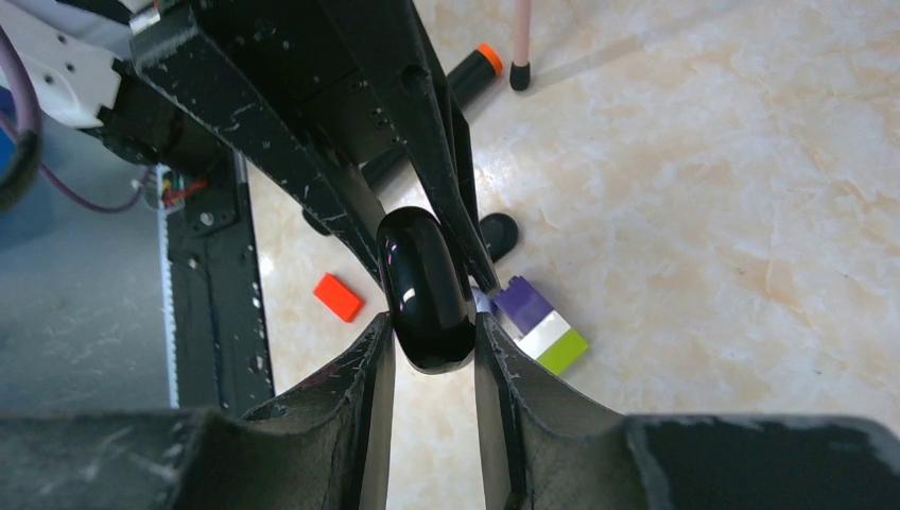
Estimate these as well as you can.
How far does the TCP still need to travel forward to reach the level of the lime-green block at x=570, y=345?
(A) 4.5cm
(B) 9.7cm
(B) 9.7cm

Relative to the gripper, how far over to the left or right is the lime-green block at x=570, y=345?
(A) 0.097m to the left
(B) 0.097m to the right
(B) 0.097m to the right

